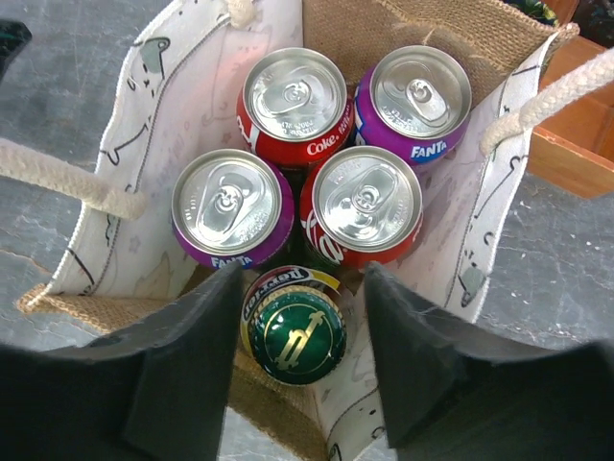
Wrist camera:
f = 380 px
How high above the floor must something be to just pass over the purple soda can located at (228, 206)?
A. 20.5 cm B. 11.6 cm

B

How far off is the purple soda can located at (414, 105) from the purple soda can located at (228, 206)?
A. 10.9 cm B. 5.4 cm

A

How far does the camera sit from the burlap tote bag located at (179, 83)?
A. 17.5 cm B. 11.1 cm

A

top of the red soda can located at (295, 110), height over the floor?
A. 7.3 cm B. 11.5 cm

B

